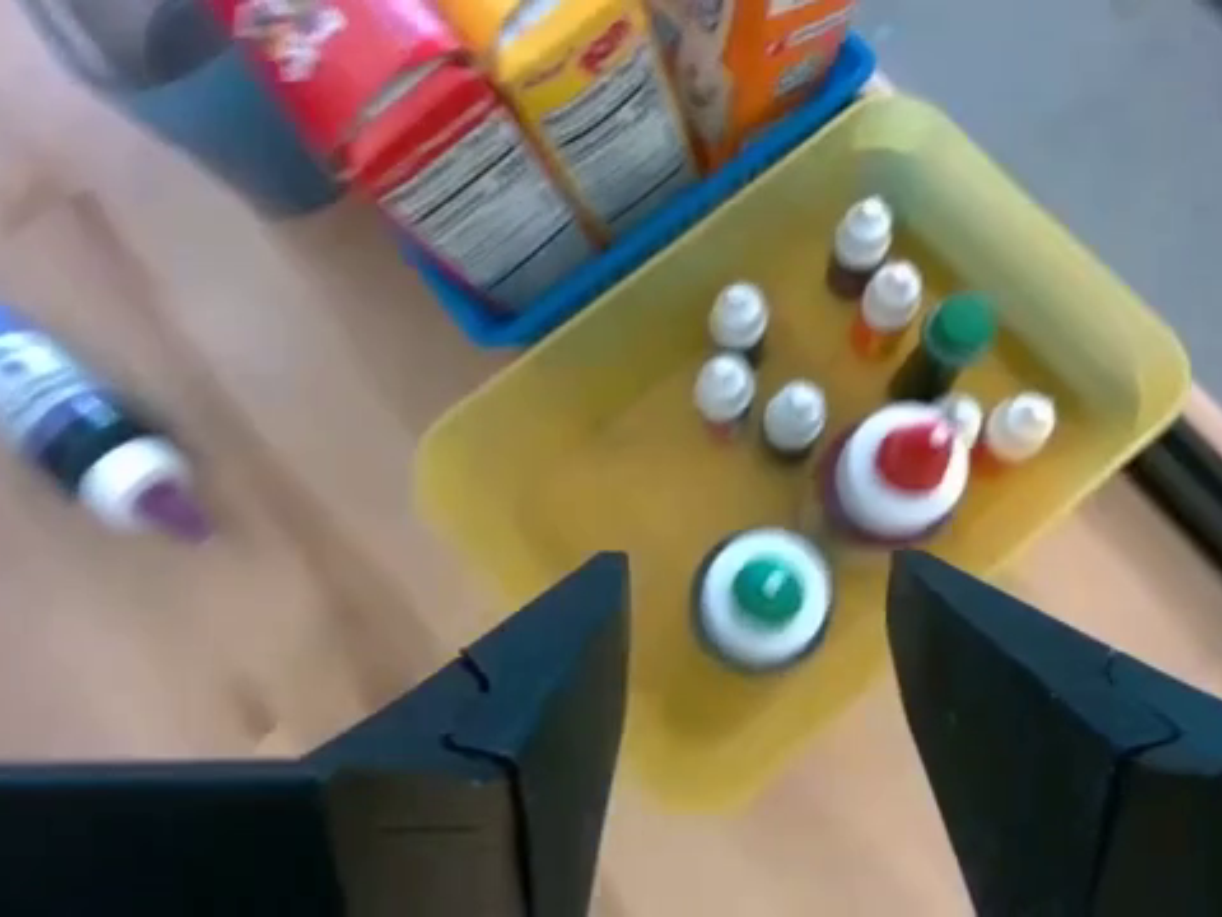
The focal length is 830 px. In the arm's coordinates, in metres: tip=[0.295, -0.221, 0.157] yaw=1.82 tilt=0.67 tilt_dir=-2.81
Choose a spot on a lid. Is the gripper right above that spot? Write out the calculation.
Lid: at (915, 449)
Spot straight below the gripper: (768, 645)
Offset right in the image ≈ 0.032 m
Offset up in the image ≈ 0.039 m
Image right, in the arm's axes = (cos(yaw), sin(yaw)) = (cos(1.82), sin(1.82)) = (-0.247, 0.969)
Image up, in the arm's axes = (-sin(yaw), cos(yaw)) = (-0.969, -0.247)
Move = offset right × image right + offset up × image up = 0.032 × (-0.247, 0.969) + 0.039 × (-0.969, -0.247) = (-0.046, 0.021) m
Goal = tip + move = (0.295, -0.221) + (-0.046, 0.021) = (0.249, -0.200) m
Length of the move = √((-0.046)² + 0.021²) = 0.051 m
Lined up (within 0.02 m)? 0.051 ≥ 0.02, so no
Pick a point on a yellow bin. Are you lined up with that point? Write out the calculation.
Yellow bin: at (568, 467)
Spot straight below the gripper: (768, 645)
Offset right in the image ≈ -0.065 m
Offset up in the image ≈ 0.068 m
Image right, in the arm's axes = (cos(yaw), sin(yaw)) = (cos(1.82), sin(1.82)) = (-0.247, 0.969)
Image up, in the arm's axes = (-sin(yaw), cos(yaw)) = (-0.969, -0.247)
Move = offset right × image right + offset up × image up = -0.065 × (-0.247, 0.969) + 0.068 × (-0.969, -0.247) = (-0.050, -0.080) m
Goal = tip + move = (0.295, -0.221) + (-0.050, -0.080) = (0.245, -0.301) m
Length of the move = √((-0.050)² + (-0.080)²) = 0.094 m
Lined up (within 0.02 m)? 0.094 ≥ 0.02, so no
